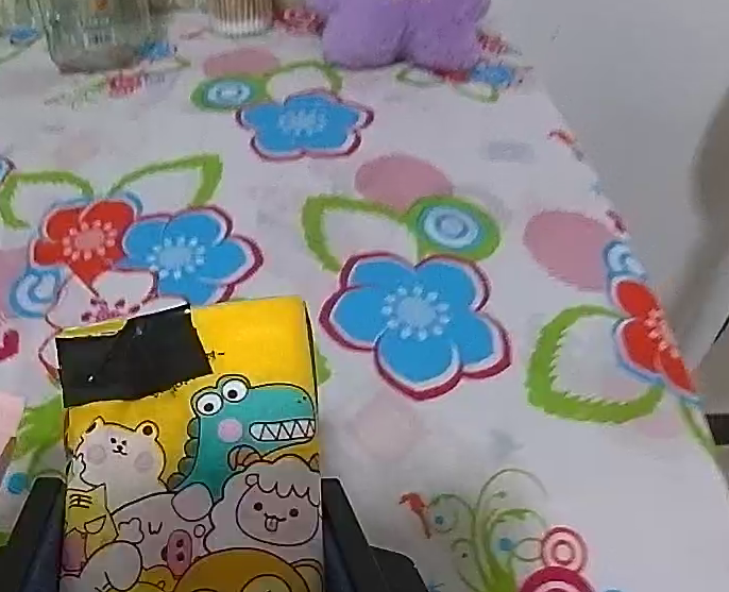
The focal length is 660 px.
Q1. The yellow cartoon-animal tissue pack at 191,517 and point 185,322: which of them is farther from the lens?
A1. point 185,322

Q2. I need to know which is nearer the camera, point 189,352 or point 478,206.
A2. point 189,352

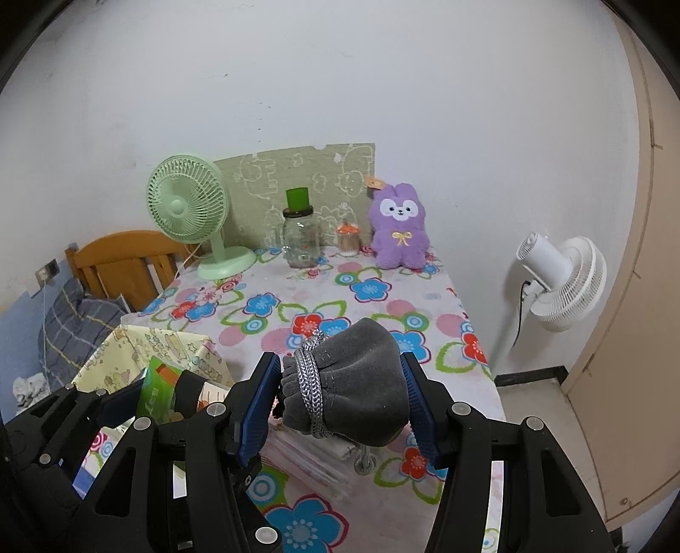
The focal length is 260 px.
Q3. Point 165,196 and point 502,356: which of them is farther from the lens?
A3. point 502,356

